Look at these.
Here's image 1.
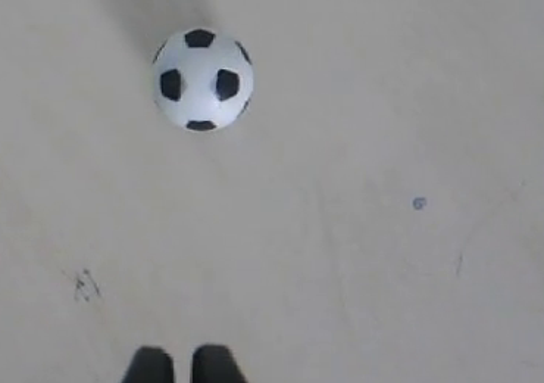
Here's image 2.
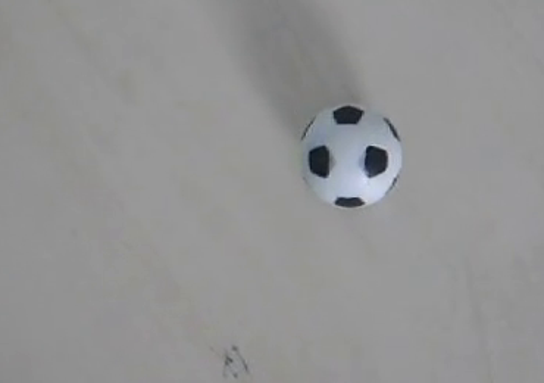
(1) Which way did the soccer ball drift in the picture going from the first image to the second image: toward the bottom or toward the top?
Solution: toward the bottom
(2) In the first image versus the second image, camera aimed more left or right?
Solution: right
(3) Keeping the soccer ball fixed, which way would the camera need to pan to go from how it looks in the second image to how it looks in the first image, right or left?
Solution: right
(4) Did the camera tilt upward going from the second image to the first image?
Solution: no
